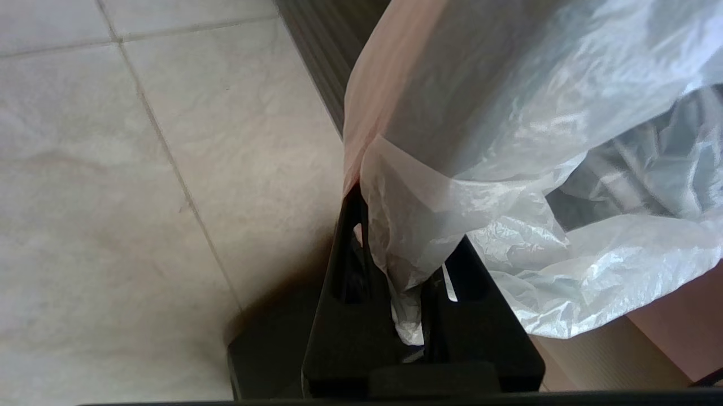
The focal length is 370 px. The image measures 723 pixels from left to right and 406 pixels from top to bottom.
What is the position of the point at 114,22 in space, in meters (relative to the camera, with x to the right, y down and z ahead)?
(-0.166, -0.127, 0.247)

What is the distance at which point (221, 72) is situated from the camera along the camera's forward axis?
304 mm

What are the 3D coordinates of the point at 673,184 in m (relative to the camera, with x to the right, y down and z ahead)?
(0.159, -0.013, 0.182)

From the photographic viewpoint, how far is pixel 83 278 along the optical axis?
1.304ft

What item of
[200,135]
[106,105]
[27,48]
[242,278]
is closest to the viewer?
[27,48]

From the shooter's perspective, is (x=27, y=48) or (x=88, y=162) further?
(x=88, y=162)

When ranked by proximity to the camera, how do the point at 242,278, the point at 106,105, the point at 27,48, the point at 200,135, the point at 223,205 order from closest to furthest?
the point at 27,48
the point at 106,105
the point at 200,135
the point at 223,205
the point at 242,278

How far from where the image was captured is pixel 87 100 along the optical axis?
0.899 ft

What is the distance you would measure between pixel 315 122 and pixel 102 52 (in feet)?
0.619

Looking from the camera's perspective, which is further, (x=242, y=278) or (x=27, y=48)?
(x=242, y=278)

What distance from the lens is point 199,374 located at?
686 mm

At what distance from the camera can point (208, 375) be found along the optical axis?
708 millimetres

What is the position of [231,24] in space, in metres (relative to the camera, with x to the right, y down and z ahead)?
(-0.098, -0.142, 0.280)

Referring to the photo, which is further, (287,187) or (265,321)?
(265,321)

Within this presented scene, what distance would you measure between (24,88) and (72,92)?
1.01 inches

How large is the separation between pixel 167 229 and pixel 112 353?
261 millimetres

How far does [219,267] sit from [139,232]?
0.407ft

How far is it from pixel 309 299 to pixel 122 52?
15.42 inches

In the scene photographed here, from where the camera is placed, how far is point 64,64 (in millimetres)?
251

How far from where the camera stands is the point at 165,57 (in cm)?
27.6

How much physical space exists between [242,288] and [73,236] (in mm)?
239

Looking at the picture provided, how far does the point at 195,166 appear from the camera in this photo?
35.8cm

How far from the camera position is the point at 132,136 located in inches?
12.16
